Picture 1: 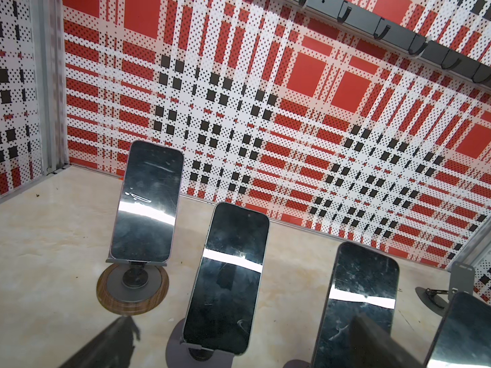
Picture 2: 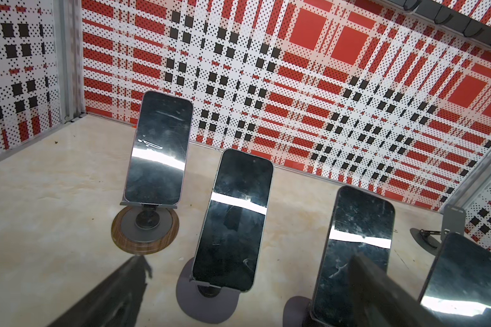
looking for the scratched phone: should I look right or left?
Left.

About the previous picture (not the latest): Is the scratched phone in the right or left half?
Left.

